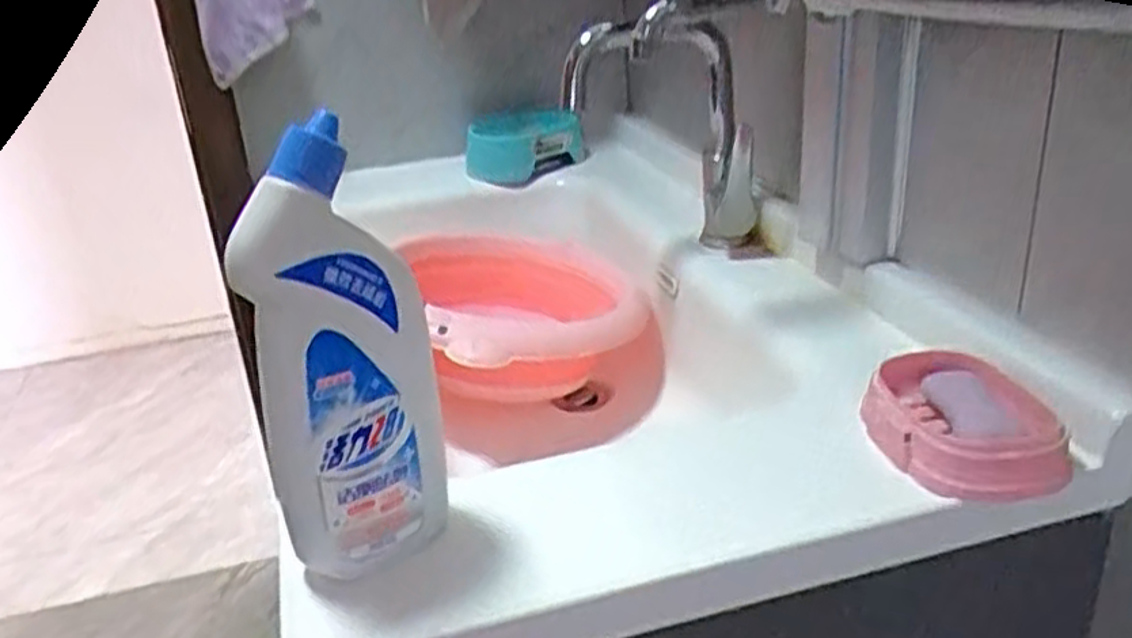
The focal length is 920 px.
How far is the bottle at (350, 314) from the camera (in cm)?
47.1
